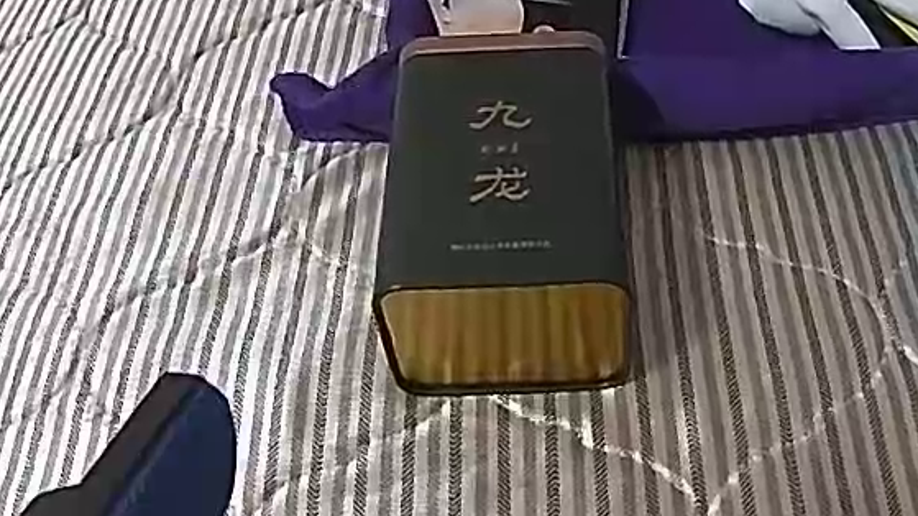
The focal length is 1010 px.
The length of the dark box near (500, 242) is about 13 cm.
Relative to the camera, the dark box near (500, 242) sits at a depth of 31 cm.
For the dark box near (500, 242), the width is 8 cm.
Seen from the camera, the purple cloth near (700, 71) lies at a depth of 41 cm.
